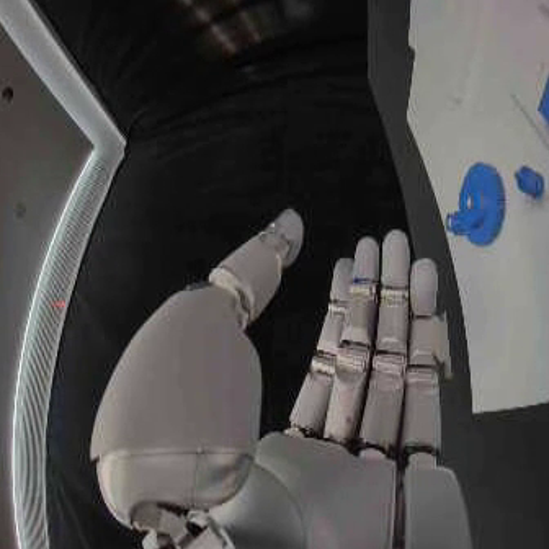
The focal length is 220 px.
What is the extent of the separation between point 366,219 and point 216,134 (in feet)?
2.778

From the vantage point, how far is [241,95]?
3.797 feet

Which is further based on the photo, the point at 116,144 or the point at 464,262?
the point at 116,144

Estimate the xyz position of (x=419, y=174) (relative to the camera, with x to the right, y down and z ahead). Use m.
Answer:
(0.242, -0.143, 0.318)

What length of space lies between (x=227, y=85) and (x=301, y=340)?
1.253 m

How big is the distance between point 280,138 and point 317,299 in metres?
0.633

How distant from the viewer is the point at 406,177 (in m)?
0.385

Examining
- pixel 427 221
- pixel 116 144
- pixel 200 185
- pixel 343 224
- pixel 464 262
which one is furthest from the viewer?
pixel 116 144

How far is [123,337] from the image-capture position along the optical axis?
32.62 inches

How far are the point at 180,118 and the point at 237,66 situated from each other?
455mm

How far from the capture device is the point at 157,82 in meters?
1.131

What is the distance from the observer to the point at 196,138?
112.9cm

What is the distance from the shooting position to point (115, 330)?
855 millimetres

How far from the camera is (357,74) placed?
0.994 metres

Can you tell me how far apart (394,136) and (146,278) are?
99.1 cm

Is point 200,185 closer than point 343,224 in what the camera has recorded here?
No

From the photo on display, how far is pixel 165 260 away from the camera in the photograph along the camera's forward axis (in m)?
0.888

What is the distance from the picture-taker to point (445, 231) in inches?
9.41

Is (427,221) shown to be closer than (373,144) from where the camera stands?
Yes

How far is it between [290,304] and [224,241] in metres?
0.333

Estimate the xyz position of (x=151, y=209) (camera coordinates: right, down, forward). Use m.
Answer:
(-0.635, -0.281, 1.037)

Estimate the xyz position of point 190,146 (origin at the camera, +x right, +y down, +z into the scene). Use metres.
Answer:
(-0.462, -0.579, 1.119)

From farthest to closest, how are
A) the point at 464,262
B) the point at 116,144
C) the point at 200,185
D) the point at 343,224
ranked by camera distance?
the point at 116,144
the point at 200,185
the point at 343,224
the point at 464,262
